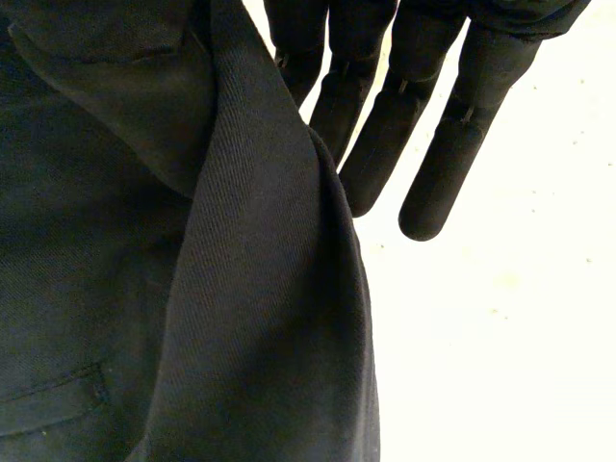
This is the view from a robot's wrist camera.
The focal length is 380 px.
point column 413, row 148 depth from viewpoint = 60.5 cm.
